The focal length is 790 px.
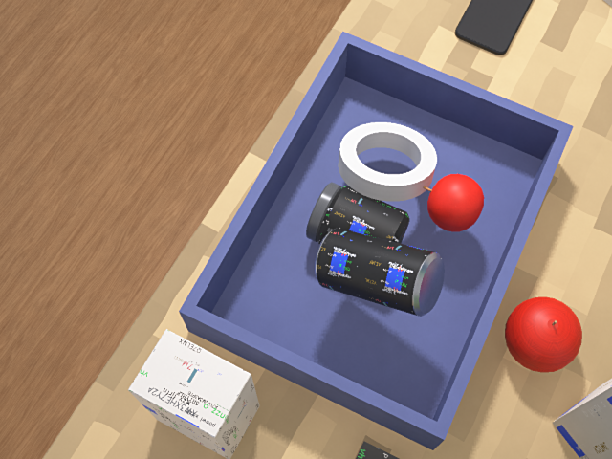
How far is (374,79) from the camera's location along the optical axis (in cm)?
100.4

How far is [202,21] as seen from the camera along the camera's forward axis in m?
2.122

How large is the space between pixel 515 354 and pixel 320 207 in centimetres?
26.4

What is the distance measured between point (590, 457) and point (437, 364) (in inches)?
7.26

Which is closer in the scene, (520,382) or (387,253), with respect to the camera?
(387,253)

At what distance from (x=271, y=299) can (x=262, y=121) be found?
1.149 meters

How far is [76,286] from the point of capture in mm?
1826

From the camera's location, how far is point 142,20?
212.2cm

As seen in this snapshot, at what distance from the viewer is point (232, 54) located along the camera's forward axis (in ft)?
6.825

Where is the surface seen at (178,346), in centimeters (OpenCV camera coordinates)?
(-11.7, 10.8, 73.2)

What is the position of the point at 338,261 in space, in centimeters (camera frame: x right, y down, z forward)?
(3.4, 3.3, 80.6)

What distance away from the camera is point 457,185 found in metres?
0.860

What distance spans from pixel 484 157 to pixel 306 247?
25.4 cm

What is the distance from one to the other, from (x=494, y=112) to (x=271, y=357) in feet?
1.313

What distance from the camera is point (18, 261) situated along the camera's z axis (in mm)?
1849

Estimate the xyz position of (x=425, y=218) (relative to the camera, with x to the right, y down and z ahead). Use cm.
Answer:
(14.4, -1.3, 94.9)

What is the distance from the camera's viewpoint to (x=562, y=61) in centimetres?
104.4

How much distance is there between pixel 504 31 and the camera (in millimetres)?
1053

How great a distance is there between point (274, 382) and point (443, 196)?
0.907ft
